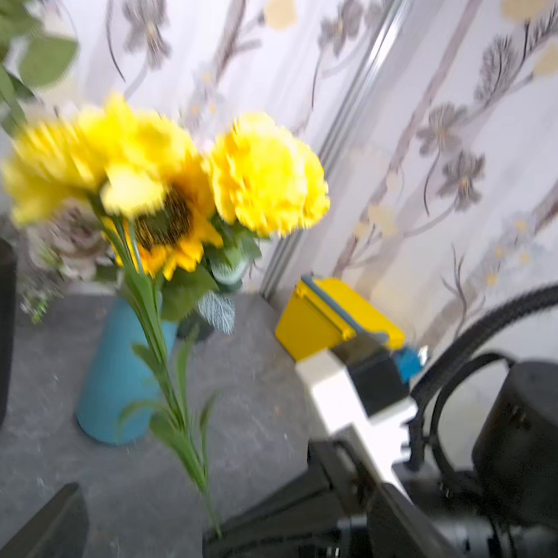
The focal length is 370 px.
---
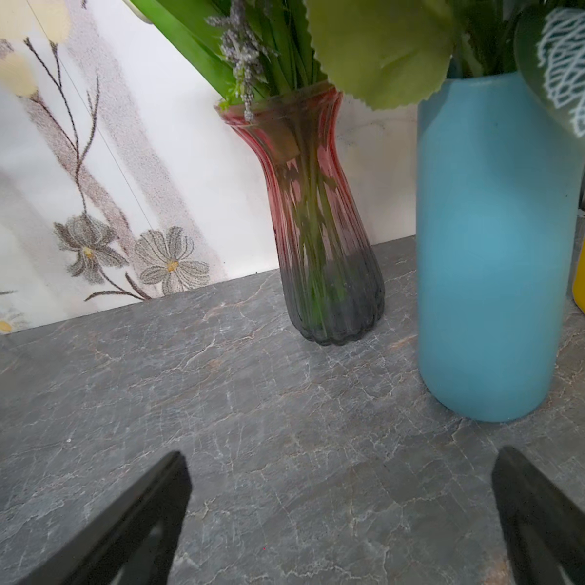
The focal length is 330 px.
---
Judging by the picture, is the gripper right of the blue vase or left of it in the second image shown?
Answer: Left.
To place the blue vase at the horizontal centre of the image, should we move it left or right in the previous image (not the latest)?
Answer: Right.
